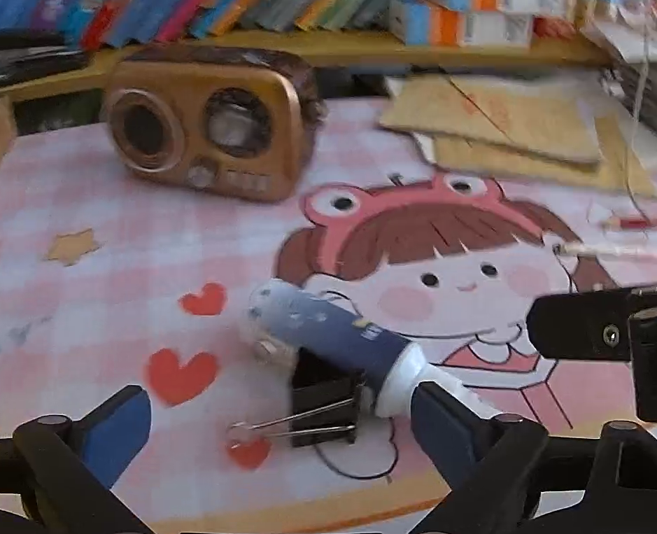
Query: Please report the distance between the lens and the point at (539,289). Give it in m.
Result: 0.273
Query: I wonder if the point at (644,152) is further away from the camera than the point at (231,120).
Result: yes
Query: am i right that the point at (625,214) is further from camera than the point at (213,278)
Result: yes
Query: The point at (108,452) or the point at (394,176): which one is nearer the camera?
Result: point at (108,452)
